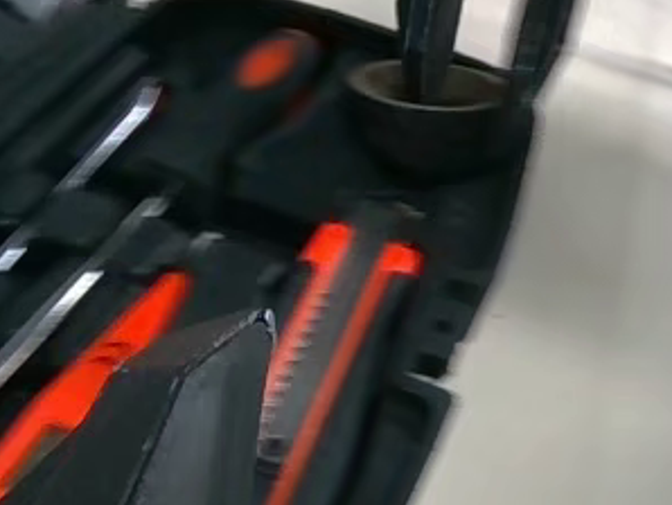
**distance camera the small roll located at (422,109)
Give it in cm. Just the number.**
25.8

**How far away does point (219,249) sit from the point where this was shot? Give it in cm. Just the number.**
23.9

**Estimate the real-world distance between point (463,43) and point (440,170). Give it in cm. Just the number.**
10.9

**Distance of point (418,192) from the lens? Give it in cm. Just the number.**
26.4

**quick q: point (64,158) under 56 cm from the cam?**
yes

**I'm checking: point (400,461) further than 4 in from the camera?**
yes

